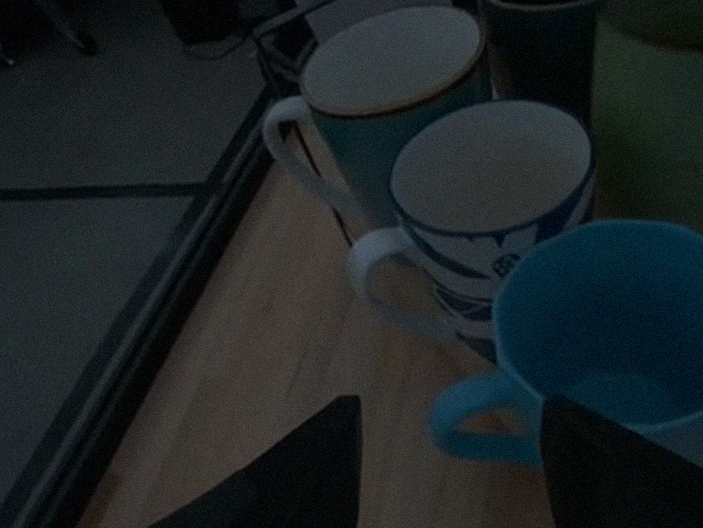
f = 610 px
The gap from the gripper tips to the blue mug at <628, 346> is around 171 mm.
